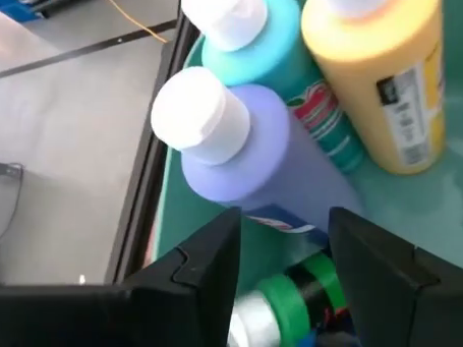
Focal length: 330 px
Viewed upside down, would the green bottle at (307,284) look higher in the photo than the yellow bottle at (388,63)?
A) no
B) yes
B
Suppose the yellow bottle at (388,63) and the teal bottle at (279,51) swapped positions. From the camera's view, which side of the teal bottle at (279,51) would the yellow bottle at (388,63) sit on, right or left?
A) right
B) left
B
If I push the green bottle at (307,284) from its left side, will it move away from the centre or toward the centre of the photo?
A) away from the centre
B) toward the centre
A
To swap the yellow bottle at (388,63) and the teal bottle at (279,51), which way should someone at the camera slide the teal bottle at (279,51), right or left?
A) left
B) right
B
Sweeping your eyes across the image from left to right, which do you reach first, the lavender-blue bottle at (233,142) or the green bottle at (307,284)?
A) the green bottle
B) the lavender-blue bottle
B
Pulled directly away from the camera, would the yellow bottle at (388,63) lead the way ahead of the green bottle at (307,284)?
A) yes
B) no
B
